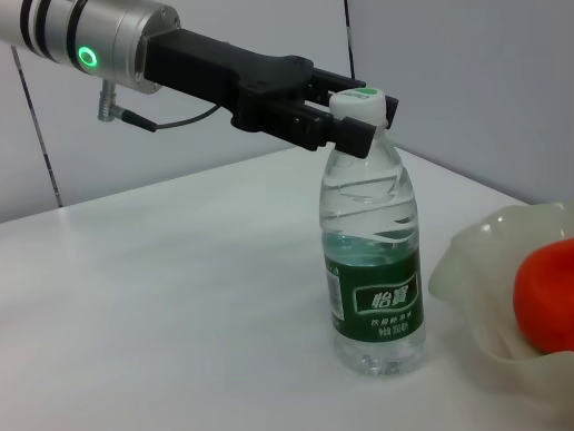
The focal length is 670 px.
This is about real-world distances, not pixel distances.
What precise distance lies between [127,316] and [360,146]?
0.278 m

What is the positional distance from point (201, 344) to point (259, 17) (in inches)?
18.36

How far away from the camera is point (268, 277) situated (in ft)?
1.889

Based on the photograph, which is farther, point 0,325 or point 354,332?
point 0,325

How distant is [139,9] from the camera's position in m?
0.390

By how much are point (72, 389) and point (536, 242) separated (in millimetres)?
342

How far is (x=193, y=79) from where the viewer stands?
38.8 cm

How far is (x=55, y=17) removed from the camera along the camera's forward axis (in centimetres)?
39.2

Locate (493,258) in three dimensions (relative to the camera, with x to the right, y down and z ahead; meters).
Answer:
(0.143, 0.030, 0.472)

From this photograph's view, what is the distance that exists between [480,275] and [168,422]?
22.5 cm

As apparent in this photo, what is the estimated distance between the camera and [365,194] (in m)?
0.382

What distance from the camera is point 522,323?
42.6 centimetres

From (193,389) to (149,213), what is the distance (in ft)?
1.096

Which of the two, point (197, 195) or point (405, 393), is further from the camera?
point (197, 195)

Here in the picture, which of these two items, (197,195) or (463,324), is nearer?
(463,324)

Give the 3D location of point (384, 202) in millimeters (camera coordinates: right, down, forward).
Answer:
(55, -8, 383)

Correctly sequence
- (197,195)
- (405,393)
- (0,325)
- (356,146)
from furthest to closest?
(197,195)
(0,325)
(405,393)
(356,146)

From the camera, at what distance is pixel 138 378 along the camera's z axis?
469 millimetres

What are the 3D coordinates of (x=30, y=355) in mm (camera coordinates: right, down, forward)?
(-195, 107, 514)

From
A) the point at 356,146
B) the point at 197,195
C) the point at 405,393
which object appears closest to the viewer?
the point at 356,146

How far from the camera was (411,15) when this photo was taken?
2.394ft

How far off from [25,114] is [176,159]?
18.5cm

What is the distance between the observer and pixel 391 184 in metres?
0.383
